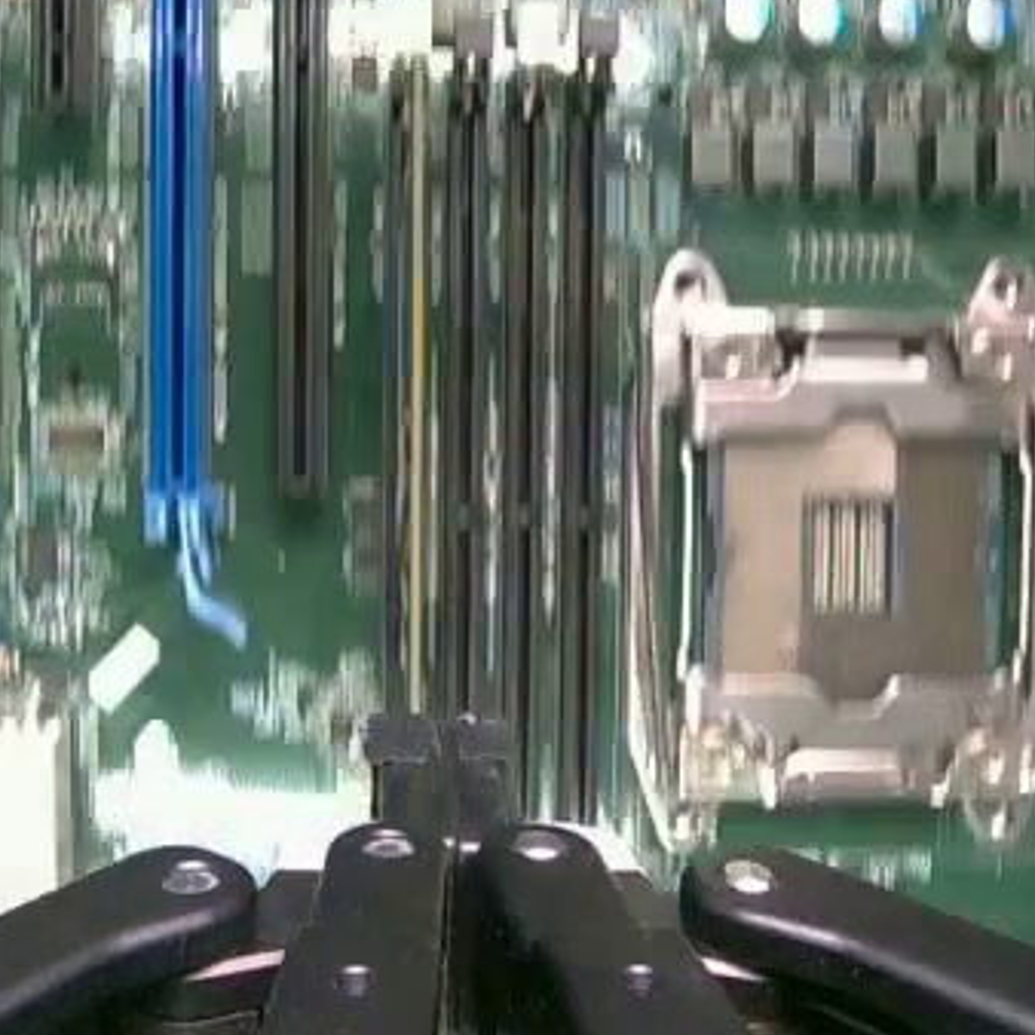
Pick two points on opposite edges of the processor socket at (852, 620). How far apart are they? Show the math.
Real size ≈ 8.5 cm
Edge pixels: (852, 310), (852, 797)
Size in the image = 797 - 310 = 487 px
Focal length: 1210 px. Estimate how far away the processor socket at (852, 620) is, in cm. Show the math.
Distance = focal length × real size / size in the image = 1210 × 8.5 / 487 = 21.1 cm
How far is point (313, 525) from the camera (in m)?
0.213
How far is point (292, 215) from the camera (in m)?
0.208
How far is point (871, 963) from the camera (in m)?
0.090
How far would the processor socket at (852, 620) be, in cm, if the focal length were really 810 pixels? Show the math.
Distance = focal length × real size / size in the image = 810 × 8.5 / 487 = 14.1 cm
